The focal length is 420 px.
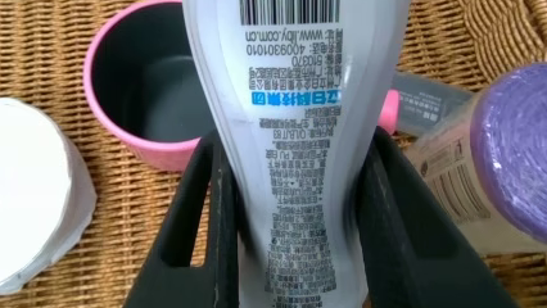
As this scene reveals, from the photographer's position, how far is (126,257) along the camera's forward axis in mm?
235

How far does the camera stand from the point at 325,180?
0.100 meters

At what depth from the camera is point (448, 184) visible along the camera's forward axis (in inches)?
6.25

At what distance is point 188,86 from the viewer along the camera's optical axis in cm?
25.8

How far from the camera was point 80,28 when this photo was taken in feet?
0.918

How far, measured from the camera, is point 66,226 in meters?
0.220

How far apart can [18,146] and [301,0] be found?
20.5cm

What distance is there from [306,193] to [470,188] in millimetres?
76

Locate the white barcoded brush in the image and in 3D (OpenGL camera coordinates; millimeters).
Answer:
(297, 86), at (5, 14, -87)

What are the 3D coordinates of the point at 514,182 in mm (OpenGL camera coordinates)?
(75, -9, -132)

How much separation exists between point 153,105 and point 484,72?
0.212 metres

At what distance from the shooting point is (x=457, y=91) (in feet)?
0.799

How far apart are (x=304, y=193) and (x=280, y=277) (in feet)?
0.090

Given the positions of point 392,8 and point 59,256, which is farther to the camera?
point 59,256

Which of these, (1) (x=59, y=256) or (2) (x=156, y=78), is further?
(2) (x=156, y=78)

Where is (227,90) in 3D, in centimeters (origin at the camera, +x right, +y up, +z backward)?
(-1.0, 1.4, -9.1)

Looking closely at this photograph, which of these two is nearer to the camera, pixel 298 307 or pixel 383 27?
pixel 383 27

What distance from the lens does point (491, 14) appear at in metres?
0.259
